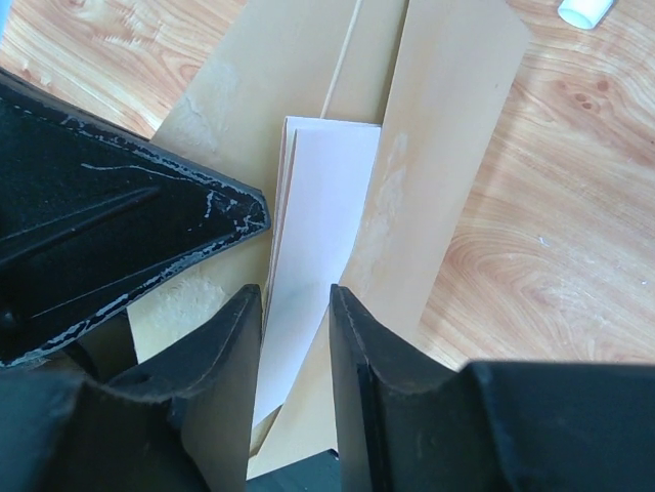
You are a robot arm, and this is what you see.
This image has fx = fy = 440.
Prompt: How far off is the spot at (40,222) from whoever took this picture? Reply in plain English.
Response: Looks like 10.0 cm.

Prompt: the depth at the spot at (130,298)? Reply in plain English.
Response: Depth: 11.2 cm.

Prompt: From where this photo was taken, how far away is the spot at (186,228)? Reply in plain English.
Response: The camera is 12.1 cm from the spot at (186,228).

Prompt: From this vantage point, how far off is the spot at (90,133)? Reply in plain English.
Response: Close to 9.6 cm.

